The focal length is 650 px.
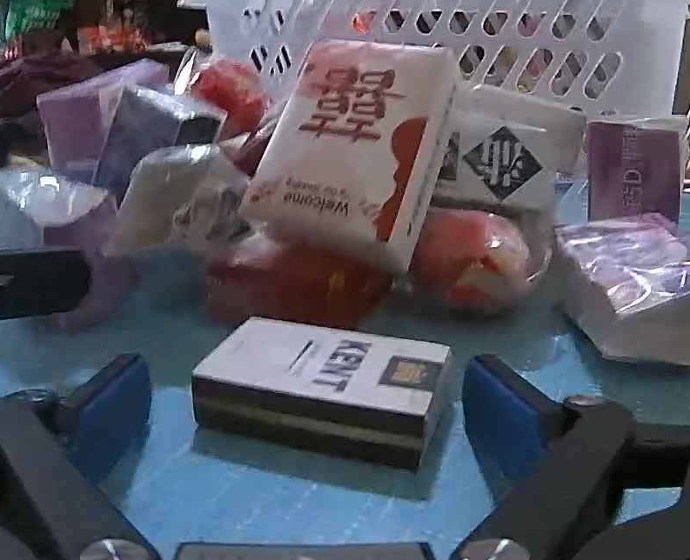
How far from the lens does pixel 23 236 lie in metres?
0.195

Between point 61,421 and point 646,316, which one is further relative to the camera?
point 646,316

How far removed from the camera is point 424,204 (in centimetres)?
18.8

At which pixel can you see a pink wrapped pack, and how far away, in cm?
(648,297), 15.9 cm

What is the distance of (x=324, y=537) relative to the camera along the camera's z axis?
0.122m

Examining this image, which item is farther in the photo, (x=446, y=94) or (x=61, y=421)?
(x=446, y=94)

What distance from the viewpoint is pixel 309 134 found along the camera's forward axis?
19.4 cm

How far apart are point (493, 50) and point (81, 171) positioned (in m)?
0.193

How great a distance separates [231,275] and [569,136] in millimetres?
150

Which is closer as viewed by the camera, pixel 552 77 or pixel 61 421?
pixel 61 421

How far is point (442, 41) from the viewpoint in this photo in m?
0.288

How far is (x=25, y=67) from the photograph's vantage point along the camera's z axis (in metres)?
1.319

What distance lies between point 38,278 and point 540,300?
6.39 inches

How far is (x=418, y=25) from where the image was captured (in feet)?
0.943

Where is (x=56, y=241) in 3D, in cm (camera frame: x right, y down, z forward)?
(-8.8, -1.1, 18.4)

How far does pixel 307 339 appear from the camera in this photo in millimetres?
147

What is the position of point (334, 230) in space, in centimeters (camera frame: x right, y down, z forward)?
(-0.3, -1.4, 18.4)

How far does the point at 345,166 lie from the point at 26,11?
3.228 metres

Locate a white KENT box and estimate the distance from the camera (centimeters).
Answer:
[322,389], 13.1 centimeters
